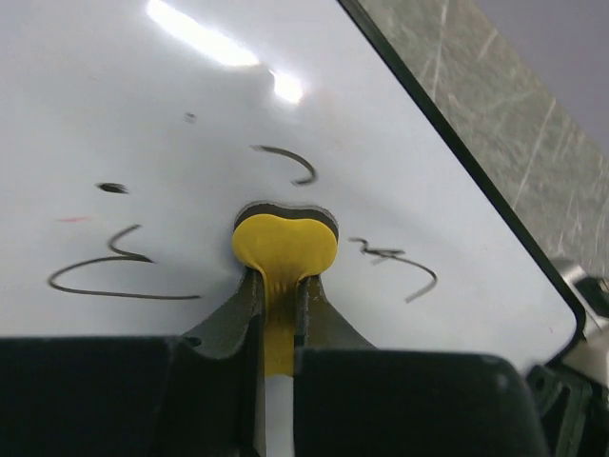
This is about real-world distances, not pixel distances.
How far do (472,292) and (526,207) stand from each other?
35.0 centimetres

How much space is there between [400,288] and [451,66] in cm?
31.7

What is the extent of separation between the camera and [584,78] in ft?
1.52

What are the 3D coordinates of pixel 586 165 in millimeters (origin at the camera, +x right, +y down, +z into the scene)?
(423, -98, 549)

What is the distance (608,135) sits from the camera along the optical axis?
0.54 m

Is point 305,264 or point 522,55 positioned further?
point 522,55

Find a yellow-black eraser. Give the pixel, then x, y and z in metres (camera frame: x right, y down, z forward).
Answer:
(284, 248), at (-0.006, 0.006, 0.126)

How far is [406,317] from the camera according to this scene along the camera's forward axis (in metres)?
0.17

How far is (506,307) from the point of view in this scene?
178mm

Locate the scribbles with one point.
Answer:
[313,171]

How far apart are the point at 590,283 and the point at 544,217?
336 millimetres

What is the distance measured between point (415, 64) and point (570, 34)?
0.697ft

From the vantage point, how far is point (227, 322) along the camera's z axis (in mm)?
90

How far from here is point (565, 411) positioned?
17.5 cm

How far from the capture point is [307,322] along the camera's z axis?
0.302 ft

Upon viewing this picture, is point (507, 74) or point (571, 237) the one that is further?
point (571, 237)

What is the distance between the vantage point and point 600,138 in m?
0.55

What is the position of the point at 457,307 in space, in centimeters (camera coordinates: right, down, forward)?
(7.1, 3.5, 17.1)

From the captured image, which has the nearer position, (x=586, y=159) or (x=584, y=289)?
(x=584, y=289)
